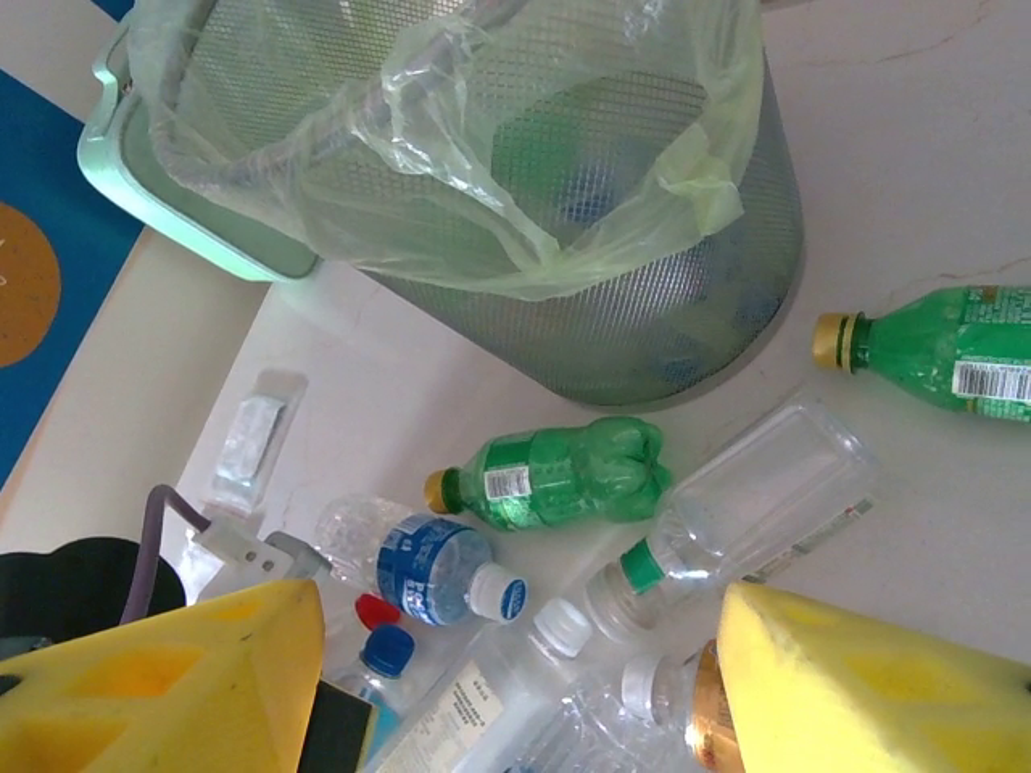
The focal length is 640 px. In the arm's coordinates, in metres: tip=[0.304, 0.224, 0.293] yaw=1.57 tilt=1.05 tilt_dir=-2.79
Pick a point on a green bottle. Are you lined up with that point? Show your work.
Green bottle: pixel (559, 475)
Where the gripper would land if lowered straight down: (816, 685)
Offset right in the picture ≈ -0.107 m
Offset up in the picture ≈ 0.110 m
Picture right, in the arm's axes = (cos(yaw), sin(yaw)) = (cos(1.57), sin(1.57)) = (0.001, 1.000)
Picture up, in the arm's axes = (-sin(yaw), cos(yaw)) = (-1.000, 0.001)
Move = offset right × picture right + offset up × picture up = -0.107 × (0.001, 1.000) + 0.110 × (-1.000, 0.001) = (-0.110, -0.107) m
Target = tip + move = (0.304, 0.224) + (-0.110, -0.107) = (0.194, 0.117) m
Length of the move = √((-0.110)² + (-0.107)²) = 0.153 m
Lined up (within 0.02 m)? 0.153 ≥ 0.02, so no
